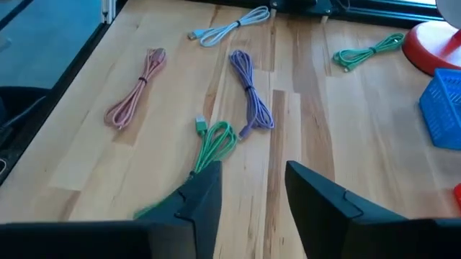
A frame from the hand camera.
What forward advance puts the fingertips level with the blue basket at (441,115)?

approximately 21.6 cm

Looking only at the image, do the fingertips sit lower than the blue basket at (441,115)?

yes

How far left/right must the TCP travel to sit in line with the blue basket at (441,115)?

right by 27.9 cm

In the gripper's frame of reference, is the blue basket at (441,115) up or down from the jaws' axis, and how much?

down by 4.0 cm

